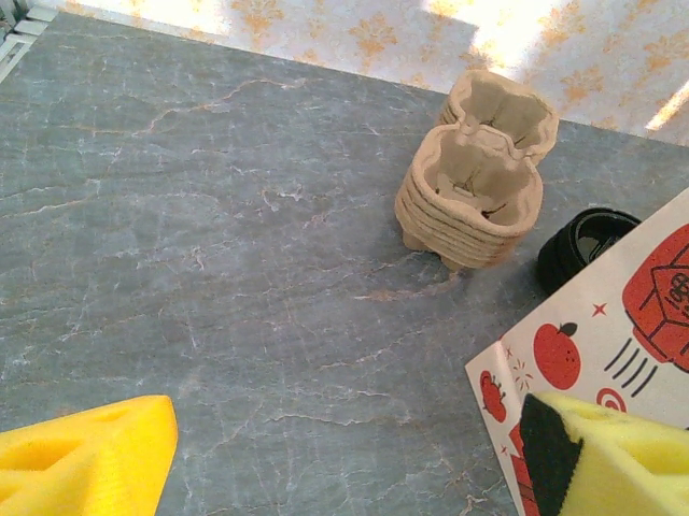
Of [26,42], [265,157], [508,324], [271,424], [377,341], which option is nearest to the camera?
[271,424]

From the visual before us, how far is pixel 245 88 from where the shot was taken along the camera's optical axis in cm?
47.2

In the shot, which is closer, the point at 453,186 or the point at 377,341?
the point at 377,341

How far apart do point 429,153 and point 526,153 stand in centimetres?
10.0

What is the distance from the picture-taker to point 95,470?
0.068 metres

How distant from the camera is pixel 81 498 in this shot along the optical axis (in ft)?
0.212

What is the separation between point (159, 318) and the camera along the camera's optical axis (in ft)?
1.029

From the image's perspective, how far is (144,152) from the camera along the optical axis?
395mm

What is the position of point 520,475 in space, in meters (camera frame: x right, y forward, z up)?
(0.125, 0.289, -0.149)

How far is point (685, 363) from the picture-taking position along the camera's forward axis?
6.67 inches

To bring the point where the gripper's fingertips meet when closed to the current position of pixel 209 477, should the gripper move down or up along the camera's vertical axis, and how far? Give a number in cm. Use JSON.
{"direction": "down", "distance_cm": 10.4}

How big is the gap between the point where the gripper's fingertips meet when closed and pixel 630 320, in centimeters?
16.4

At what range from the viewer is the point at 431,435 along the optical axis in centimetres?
30.7

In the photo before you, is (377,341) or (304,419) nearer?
(304,419)

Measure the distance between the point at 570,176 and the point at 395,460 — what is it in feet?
1.301

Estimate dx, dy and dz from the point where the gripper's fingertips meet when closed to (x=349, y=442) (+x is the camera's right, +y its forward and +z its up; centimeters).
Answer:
(0.6, 20.0, -9.3)

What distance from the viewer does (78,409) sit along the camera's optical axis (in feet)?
0.890

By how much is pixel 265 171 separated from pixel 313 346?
0.182 meters

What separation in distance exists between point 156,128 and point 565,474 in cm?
43.7

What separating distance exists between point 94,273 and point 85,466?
297 millimetres

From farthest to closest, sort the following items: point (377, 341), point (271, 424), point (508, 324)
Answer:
point (508, 324)
point (377, 341)
point (271, 424)

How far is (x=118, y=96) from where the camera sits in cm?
42.7

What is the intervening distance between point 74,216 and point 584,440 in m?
0.383

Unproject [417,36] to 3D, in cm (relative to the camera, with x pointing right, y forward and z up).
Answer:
(9.5, 51.5, 27.3)

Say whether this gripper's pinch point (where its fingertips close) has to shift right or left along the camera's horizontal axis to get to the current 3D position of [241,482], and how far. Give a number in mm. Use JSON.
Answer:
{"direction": "left", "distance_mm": 63}

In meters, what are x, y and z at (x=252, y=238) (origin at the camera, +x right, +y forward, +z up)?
(-0.075, 0.367, 0.018)
